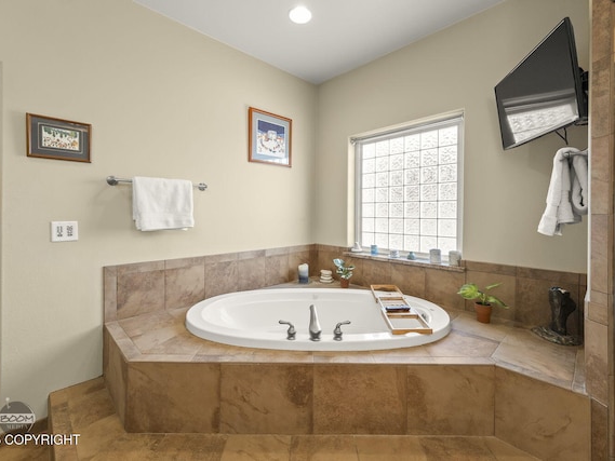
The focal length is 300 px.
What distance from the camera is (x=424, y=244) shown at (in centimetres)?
258

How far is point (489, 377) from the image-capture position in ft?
4.74

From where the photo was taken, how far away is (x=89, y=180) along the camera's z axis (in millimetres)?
1861

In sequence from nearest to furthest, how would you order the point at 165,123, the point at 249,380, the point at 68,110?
the point at 249,380
the point at 68,110
the point at 165,123

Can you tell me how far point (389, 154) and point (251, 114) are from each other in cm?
132

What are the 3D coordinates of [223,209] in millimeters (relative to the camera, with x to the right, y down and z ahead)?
(-716, -176, 2549)

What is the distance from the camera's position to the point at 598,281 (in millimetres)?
1260

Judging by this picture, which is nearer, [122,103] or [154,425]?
[154,425]

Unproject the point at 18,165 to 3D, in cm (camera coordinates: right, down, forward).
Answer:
(-157, -35, 163)

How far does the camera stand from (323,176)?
128 inches

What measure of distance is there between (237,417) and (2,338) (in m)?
1.35

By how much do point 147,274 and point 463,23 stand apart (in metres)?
2.91

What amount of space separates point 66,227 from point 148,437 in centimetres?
126

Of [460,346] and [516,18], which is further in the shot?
[516,18]

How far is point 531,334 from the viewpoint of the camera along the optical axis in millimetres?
1818

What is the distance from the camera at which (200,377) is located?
1455mm

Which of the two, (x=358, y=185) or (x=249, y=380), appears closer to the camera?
(x=249, y=380)

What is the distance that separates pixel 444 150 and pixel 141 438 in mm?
2704

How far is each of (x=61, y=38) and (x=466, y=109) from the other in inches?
104

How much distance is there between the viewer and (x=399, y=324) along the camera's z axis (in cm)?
192

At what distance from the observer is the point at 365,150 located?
9.93 feet

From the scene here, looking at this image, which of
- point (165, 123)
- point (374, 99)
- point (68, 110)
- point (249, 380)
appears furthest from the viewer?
point (374, 99)

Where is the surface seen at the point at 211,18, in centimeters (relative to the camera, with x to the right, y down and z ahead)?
(-70, -154, 218)
